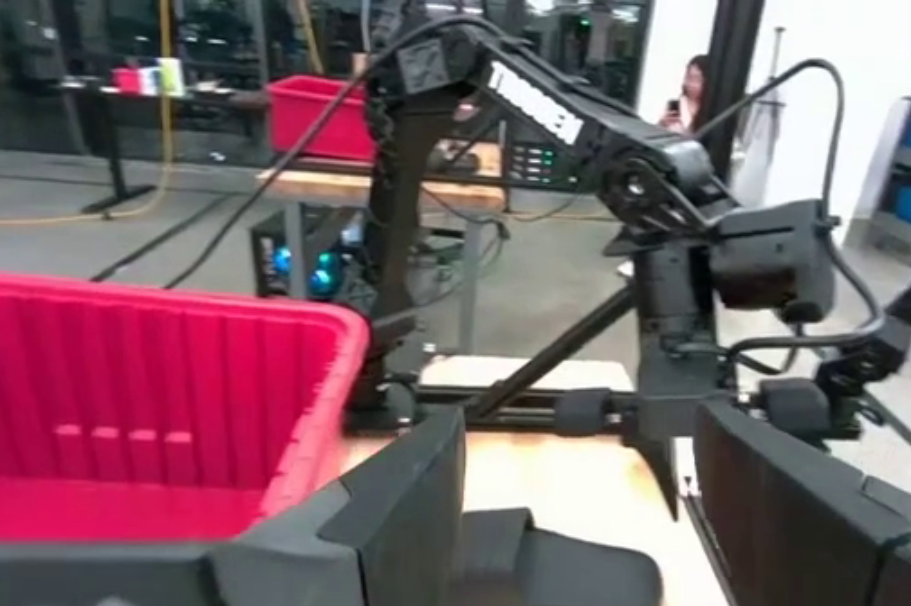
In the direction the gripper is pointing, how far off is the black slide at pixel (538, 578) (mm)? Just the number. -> 299
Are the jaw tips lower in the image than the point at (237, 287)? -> yes
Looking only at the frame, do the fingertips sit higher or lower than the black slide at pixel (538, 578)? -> higher
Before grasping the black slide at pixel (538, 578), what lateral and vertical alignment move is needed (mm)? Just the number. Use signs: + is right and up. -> (-6, -313)
